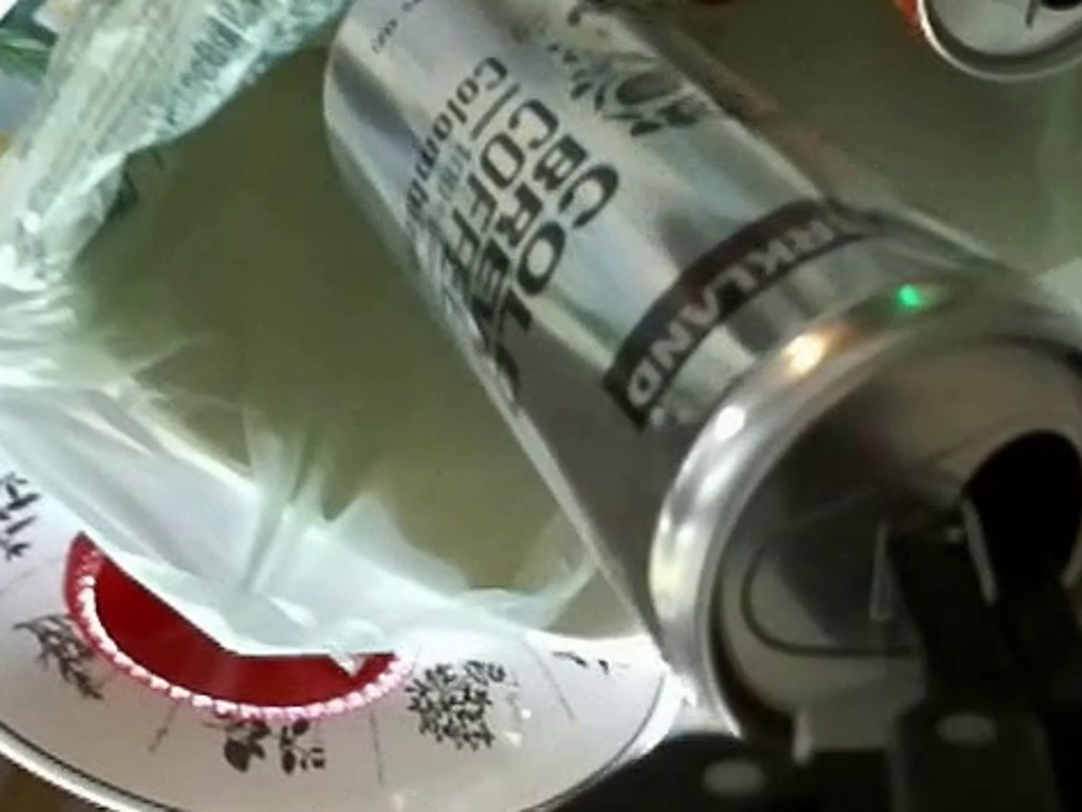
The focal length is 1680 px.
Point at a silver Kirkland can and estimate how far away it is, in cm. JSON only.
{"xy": [774, 369], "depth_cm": 16.6}
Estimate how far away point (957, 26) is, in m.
0.33
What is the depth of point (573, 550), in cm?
41.9
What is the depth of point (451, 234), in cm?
21.8
